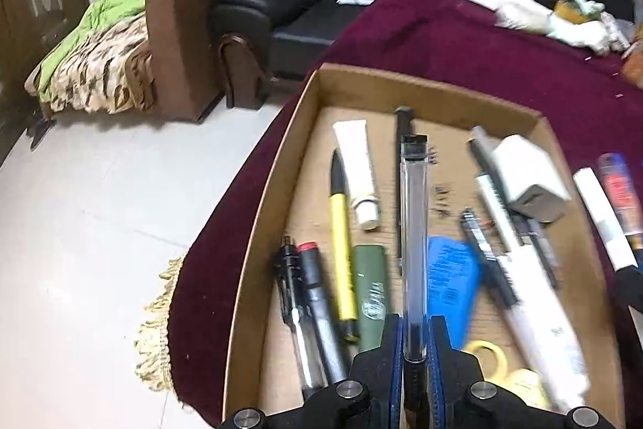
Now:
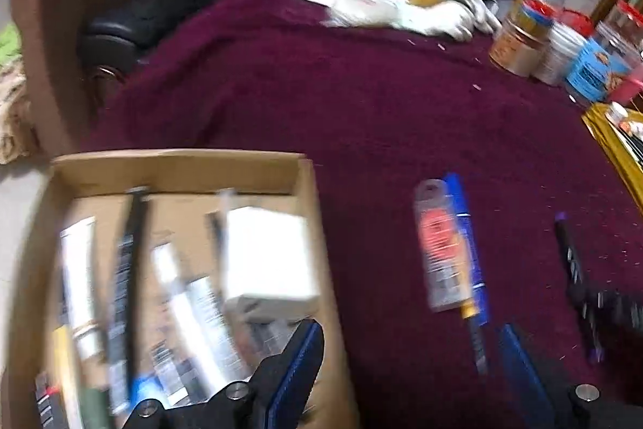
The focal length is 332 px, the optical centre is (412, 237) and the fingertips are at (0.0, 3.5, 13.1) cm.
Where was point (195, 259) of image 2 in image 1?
[460, 169]
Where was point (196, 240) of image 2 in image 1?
[459, 157]
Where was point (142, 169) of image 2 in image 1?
[403, 96]
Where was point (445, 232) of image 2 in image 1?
[623, 188]
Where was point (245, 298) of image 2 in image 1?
[536, 188]
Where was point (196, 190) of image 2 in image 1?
[450, 123]
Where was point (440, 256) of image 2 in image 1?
[621, 203]
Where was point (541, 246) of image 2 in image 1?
out of view
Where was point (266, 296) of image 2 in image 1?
[549, 190]
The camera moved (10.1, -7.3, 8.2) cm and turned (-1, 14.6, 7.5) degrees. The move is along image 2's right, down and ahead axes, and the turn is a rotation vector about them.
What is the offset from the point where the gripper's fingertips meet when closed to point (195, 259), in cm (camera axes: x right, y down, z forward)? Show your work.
In image 1: (460, 169)
Lens distortion: too large to triangulate
Depth by eye ≈ 17.6 cm
Right of the camera ≈ -13.6 cm
Down from the camera ≈ 1.3 cm
Offset = (right, down, depth) - fingertips = (-13.6, 1.3, 17.6) - (0.0, 3.5, 13.1) = (-13.6, -2.2, 4.5) cm
Between the fingers? no
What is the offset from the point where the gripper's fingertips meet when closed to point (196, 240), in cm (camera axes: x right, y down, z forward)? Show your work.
In image 1: (459, 157)
Lens distortion: too large to triangulate
Depth by eye ≈ 18.2 cm
Right of the camera ≈ -13.9 cm
Down from the camera ≈ 0.2 cm
Offset = (right, down, depth) - fingertips = (-13.9, 0.2, 18.2) - (0.0, 3.5, 13.1) = (-13.9, -3.3, 5.1) cm
Between the fingers? no
